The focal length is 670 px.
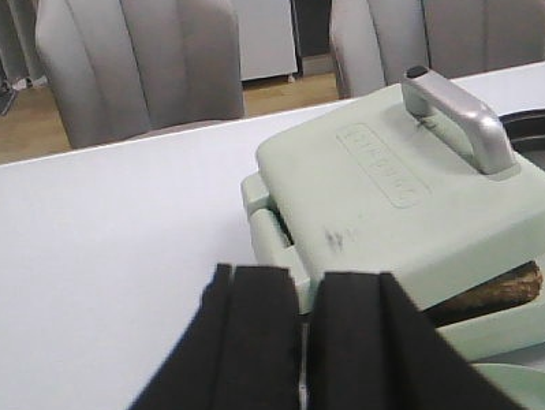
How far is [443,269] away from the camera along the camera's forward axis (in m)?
0.40

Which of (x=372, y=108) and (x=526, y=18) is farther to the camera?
(x=526, y=18)

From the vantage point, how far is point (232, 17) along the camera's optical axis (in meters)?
1.67

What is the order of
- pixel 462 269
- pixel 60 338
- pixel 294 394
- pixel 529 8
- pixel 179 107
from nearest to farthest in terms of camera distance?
pixel 294 394
pixel 462 269
pixel 60 338
pixel 529 8
pixel 179 107

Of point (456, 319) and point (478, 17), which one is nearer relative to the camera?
point (456, 319)

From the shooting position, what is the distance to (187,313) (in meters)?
0.56

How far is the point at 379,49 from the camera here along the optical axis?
139.8cm

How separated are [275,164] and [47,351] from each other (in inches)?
8.99

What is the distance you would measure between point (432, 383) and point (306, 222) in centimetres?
38.7

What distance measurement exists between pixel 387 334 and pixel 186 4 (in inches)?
66.61

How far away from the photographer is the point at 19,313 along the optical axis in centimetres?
59.4

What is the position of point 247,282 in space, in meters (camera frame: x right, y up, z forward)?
(-0.004, -0.012, 0.110)

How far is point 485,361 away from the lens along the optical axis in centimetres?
44.9

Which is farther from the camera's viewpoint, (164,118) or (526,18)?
(164,118)

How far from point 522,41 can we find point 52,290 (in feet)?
3.64

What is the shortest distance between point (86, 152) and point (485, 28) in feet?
3.00

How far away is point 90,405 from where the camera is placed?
19.08 inches

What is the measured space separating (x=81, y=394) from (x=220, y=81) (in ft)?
4.34

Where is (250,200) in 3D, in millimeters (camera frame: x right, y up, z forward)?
(-18, 4, 544)

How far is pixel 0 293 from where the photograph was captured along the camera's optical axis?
24.68 inches

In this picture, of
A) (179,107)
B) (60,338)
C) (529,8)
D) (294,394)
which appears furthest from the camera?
(179,107)

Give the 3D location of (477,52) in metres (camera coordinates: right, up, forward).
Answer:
(0.445, 0.330, 1.416)

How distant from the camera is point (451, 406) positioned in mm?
75
